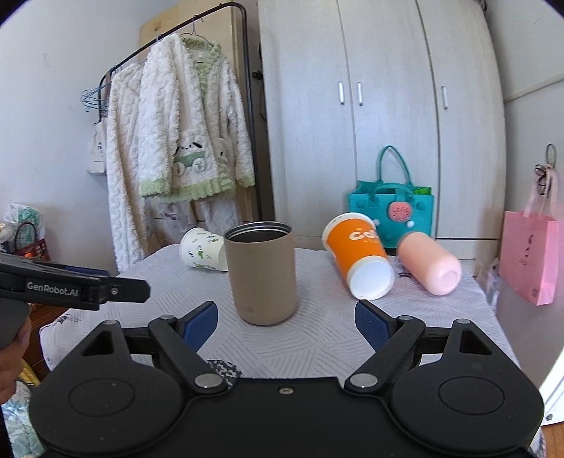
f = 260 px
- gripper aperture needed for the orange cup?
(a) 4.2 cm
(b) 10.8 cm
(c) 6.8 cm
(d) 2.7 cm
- (c) 6.8 cm
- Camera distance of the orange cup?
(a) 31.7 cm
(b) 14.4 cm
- (a) 31.7 cm
